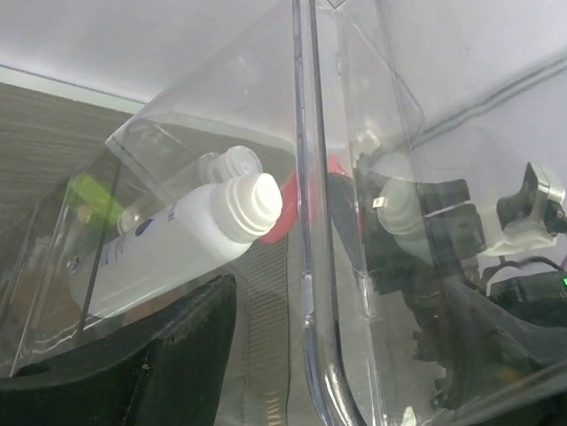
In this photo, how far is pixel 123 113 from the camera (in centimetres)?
55.8

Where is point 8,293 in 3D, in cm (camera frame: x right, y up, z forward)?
(-20.3, -6.0, 36.4)

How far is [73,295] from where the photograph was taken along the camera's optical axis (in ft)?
1.013

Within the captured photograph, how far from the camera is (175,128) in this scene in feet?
1.051

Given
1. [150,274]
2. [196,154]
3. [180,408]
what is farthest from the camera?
[196,154]

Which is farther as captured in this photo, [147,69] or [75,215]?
[147,69]

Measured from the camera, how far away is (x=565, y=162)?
81.5 cm

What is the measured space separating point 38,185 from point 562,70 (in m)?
0.915

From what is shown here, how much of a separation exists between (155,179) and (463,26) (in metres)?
0.571

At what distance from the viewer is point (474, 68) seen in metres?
0.812

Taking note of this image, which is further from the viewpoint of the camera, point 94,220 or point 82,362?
point 94,220

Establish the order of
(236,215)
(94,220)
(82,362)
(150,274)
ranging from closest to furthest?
(82,362) < (236,215) < (150,274) < (94,220)

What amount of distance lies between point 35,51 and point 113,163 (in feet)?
0.702

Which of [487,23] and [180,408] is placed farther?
[487,23]

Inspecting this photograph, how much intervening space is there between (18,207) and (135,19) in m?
0.210

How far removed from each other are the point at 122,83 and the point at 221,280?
0.480 metres

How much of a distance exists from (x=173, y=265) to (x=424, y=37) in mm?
568

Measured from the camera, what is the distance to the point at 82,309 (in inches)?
11.75

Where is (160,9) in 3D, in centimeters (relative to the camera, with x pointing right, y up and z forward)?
(-11.9, 20.0, 47.2)

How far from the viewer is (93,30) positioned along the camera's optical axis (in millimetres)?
474

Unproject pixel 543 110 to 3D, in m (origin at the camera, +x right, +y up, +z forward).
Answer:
(0.522, 0.207, 0.853)

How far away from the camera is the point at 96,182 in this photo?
0.351 meters

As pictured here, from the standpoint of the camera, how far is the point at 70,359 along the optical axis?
8.4 cm
